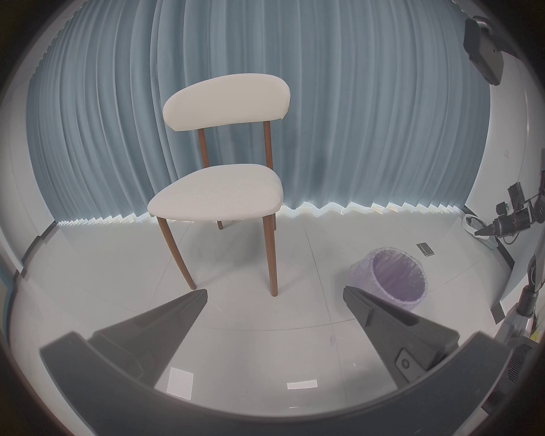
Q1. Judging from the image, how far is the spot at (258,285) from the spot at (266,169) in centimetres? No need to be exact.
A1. roughly 49 cm

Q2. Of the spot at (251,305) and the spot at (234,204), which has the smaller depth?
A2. the spot at (234,204)

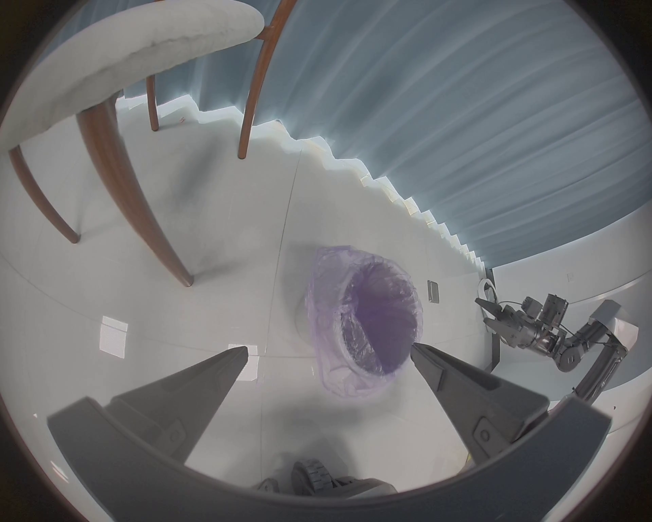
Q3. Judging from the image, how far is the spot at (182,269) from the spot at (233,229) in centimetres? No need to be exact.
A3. roughly 20 cm

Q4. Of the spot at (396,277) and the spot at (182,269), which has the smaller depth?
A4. the spot at (182,269)

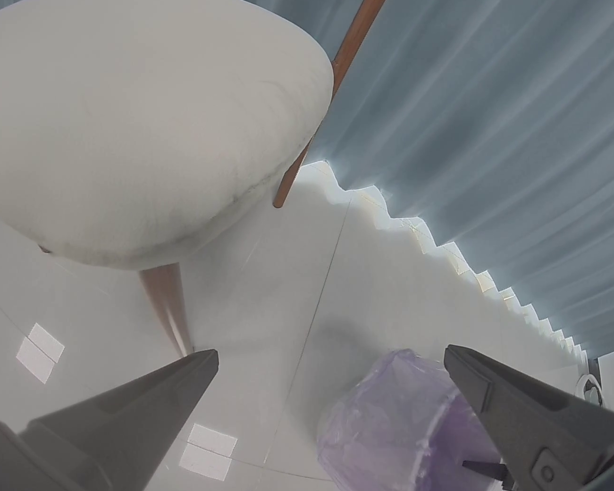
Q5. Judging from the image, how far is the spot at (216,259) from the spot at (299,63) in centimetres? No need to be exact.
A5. roughly 45 cm

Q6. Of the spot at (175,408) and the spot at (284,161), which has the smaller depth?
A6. the spot at (175,408)

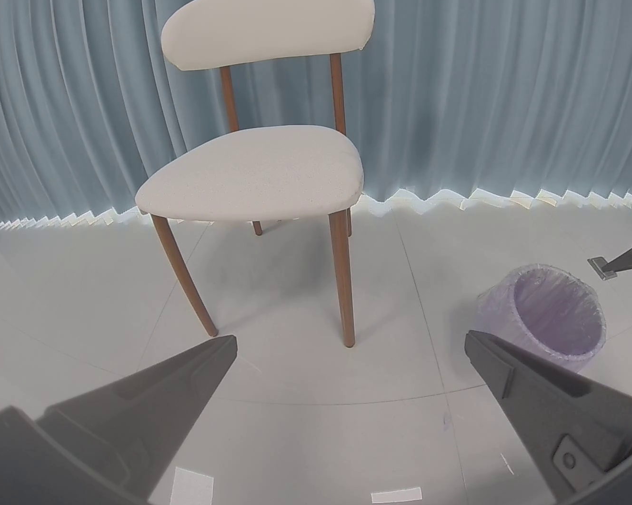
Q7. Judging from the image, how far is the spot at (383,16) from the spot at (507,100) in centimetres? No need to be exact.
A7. roughly 57 cm

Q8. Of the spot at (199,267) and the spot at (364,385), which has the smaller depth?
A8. the spot at (364,385)

